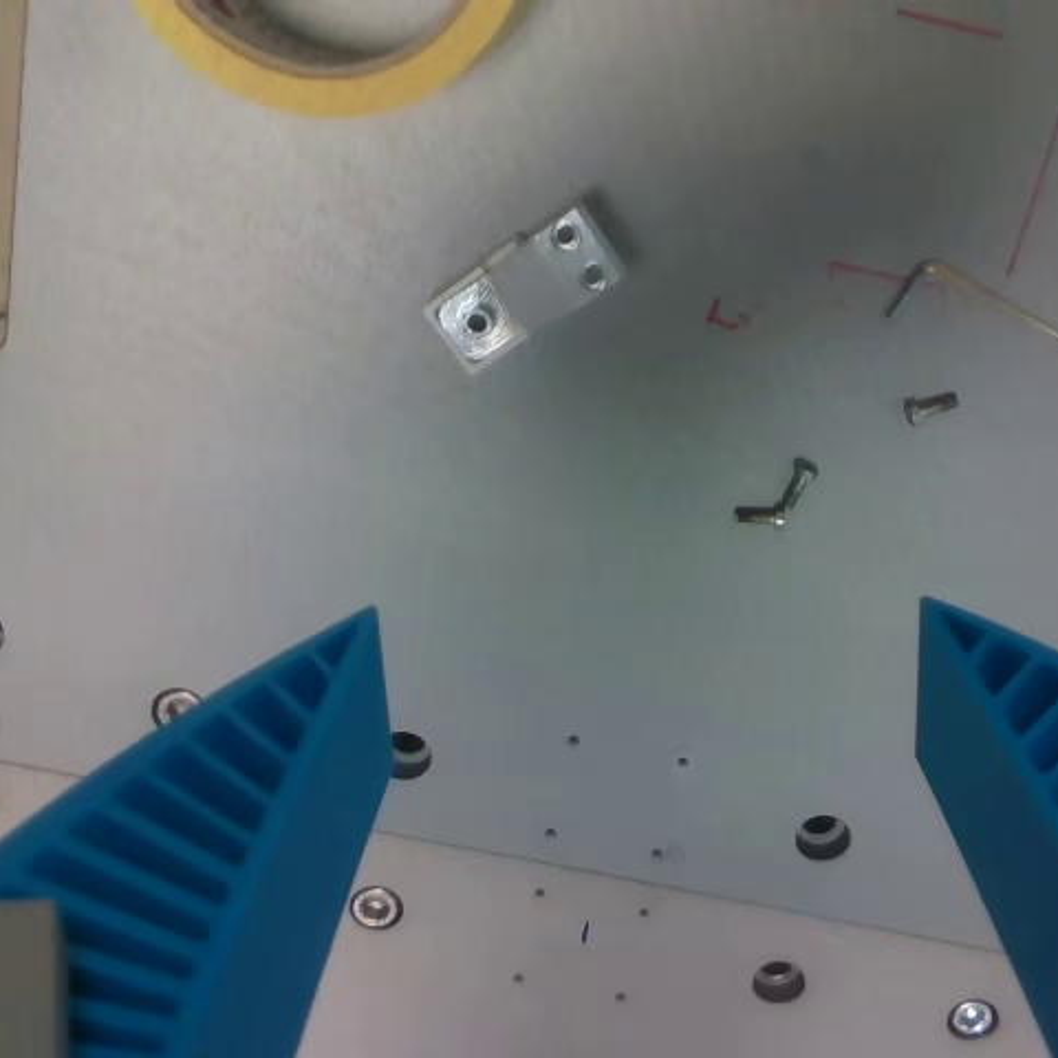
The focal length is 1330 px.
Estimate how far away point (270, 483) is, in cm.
39.5
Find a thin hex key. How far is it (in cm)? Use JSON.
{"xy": [999, 298], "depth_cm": 37.3}
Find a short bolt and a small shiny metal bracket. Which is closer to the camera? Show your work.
Short bolt: pixel (931, 406), depth ≈ 38.2 cm
Small shiny metal bracket: pixel (527, 285), depth ≈ 34.6 cm
Comparison: 34.6 < 38.2
Closer to the camera: small shiny metal bracket
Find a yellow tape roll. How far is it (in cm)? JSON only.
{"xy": [347, 80], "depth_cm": 30.5}
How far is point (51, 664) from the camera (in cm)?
42.0
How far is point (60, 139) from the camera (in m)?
0.356
